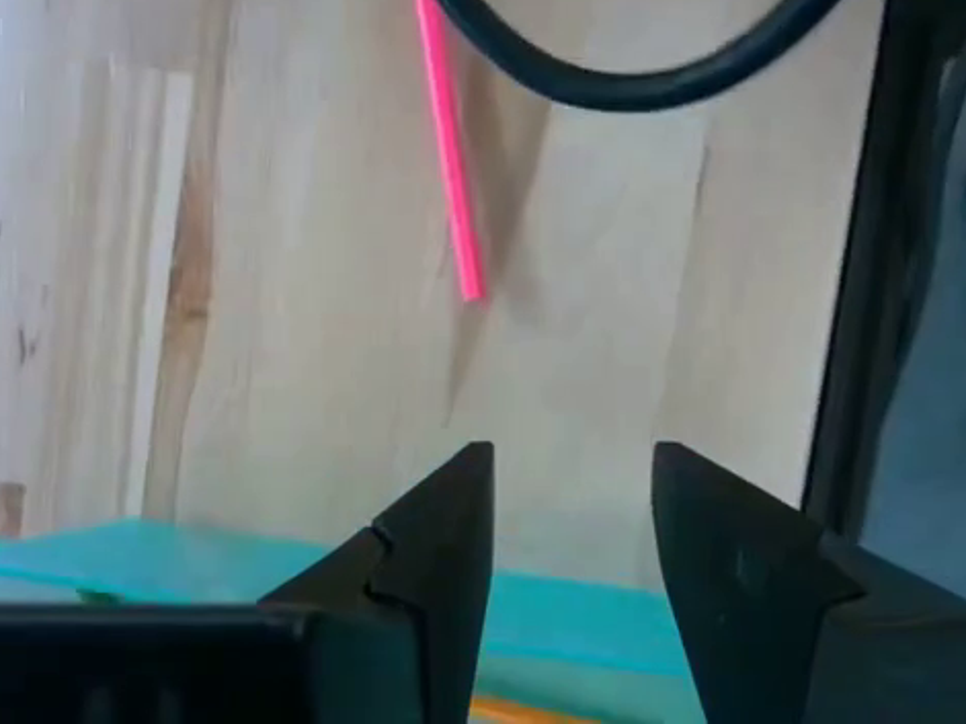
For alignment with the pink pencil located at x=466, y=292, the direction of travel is left.
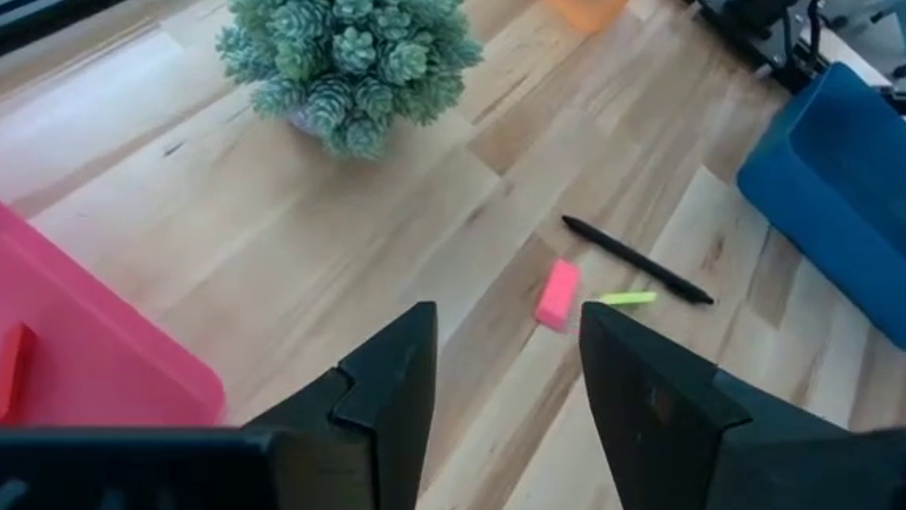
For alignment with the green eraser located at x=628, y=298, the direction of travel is right.
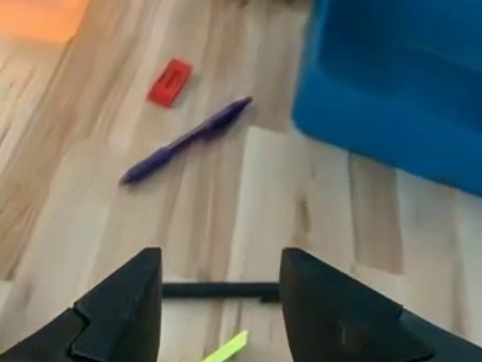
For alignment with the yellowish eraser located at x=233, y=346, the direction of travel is right.
